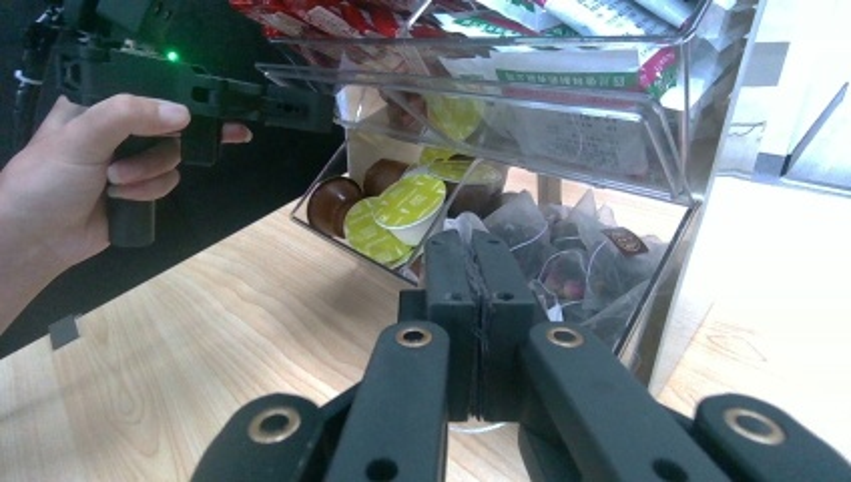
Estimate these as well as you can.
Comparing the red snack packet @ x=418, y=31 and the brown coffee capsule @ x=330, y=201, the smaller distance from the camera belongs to the red snack packet.
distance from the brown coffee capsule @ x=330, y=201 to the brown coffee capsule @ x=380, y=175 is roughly 0.046m
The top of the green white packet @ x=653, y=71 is 0.194m above the work surface.
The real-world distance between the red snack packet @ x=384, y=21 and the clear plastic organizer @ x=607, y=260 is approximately 0.164m.
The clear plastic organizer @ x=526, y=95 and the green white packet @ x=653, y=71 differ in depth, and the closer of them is the green white packet.
